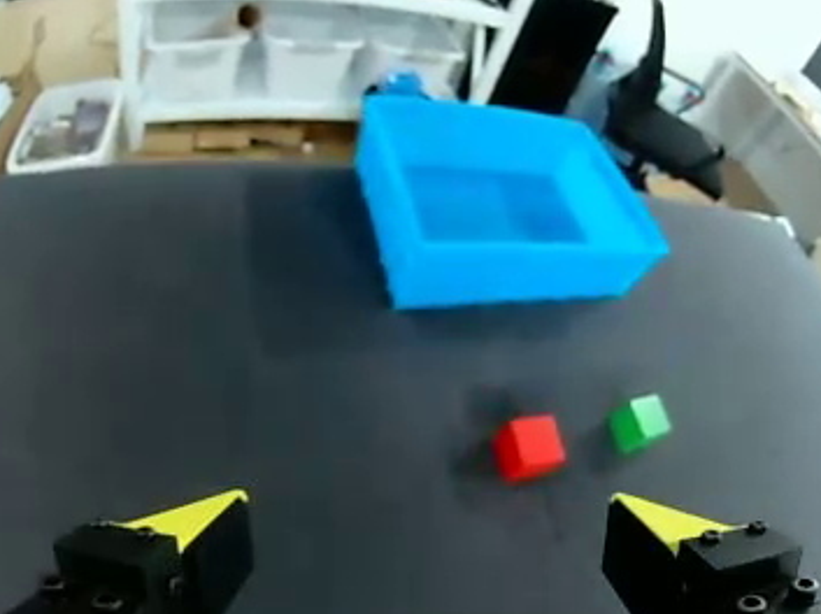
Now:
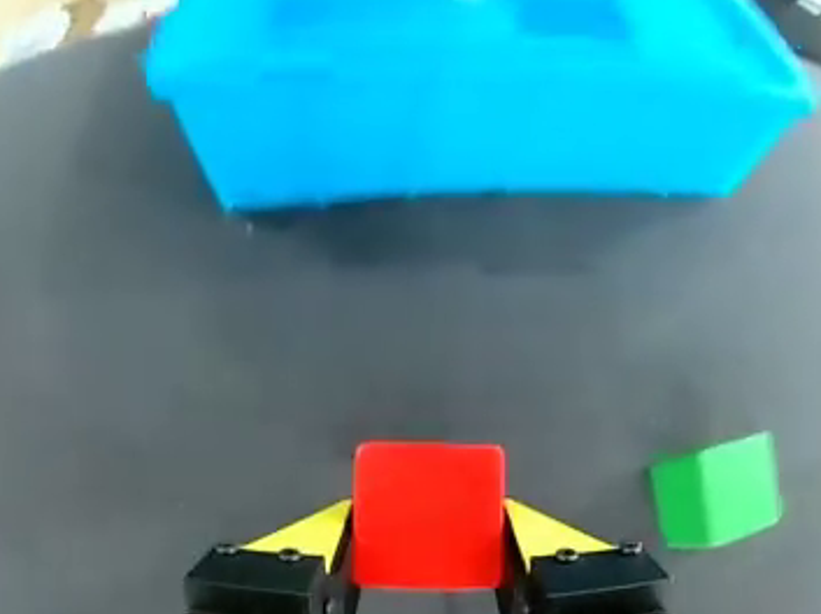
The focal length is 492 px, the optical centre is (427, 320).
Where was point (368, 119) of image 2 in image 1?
[488, 272]
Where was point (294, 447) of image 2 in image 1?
[466, 423]
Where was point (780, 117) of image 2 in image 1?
[649, 259]
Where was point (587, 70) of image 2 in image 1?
[575, 253]
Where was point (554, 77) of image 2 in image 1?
[562, 256]
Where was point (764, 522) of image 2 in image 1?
[663, 430]
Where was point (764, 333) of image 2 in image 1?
[645, 361]
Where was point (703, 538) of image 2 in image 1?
[640, 438]
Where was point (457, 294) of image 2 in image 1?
[514, 351]
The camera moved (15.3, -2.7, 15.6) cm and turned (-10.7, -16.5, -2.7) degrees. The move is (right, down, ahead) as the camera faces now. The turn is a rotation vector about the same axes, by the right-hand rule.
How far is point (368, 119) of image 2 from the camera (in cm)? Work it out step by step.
In image 1: (488, 272)
Lens distortion: too large to triangulate
Depth by eye ~ 13.8 cm
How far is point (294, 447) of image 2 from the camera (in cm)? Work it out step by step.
In image 1: (466, 423)
Lens distortion: small
Without the rotation = (466, 423) rotated by (10.7, 16.5, 2.7) degrees = (611, 338)
Shift in x = 611 - 294 = 317 px
Pixels from centre = 611 - 427 = 184 px
Depth = (focal length * move right - pixels from centre * move ahead) / shift = (492 * 15.3 - 184 * 15.6) / 317 = (7527.6 - 2870.4) / 317 = 4657.2 / 317 = 14.7 cm
